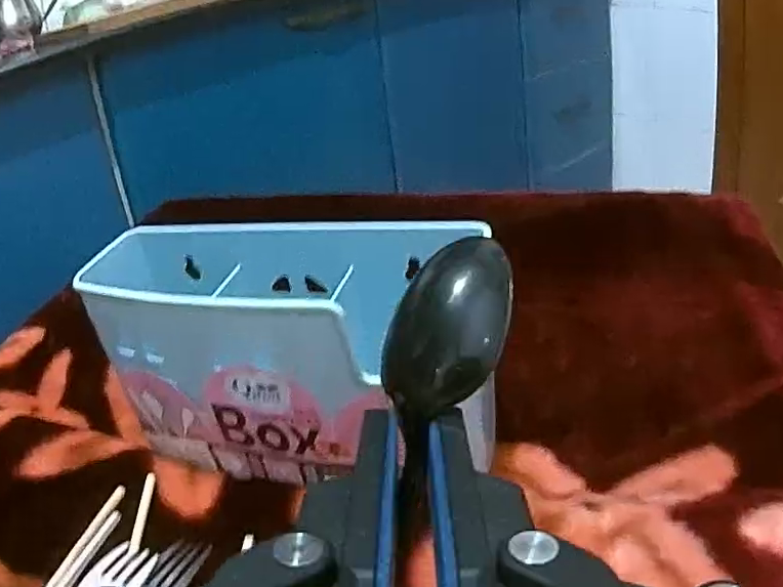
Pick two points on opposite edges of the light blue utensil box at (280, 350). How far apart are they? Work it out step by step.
Physical size ≈ 12.7 cm
Edges: (280, 223), (281, 483)
Apparent size = √((281 - 280)² + (483 - 223)²) = 260 px
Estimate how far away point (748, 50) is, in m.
1.236
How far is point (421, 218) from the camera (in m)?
0.530
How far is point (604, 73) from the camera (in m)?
1.491
